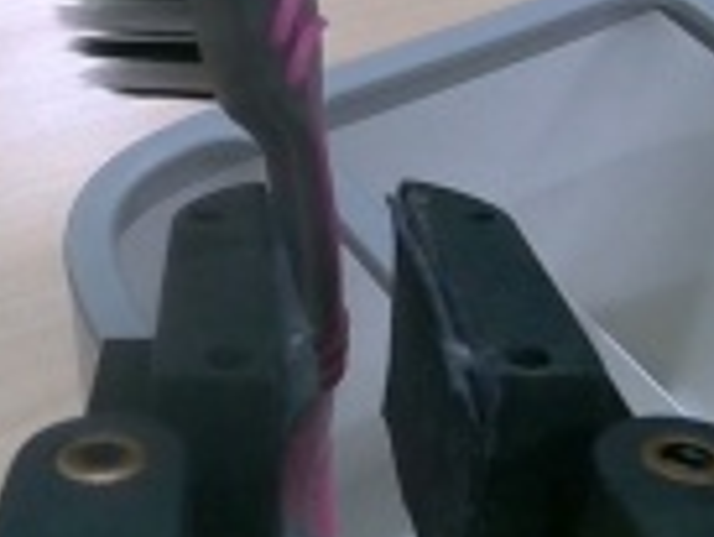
1. Please compute the straight-line distance between the spot at pixel (664, 28) and the spot at pixel (523, 529). Use mm. Digits only.
131
2. Please report the distance between the lens and the spot at pixel (377, 179). Use mm. Digits only.
177
3. is the spot at pixel (523, 529) further away than 45 millimetres from cam
(yes/no)
yes
4. How far is the spot at pixel (7, 331) from where the picture was taken (mm)? Digits only.
260
5. quick check: the spot at pixel (367, 39) or the spot at pixel (664, 28) closer to cam?
spot at pixel (664, 28)
6. What is the distance between the camera and the spot at pixel (633, 523) (mm)? Digits only.
68
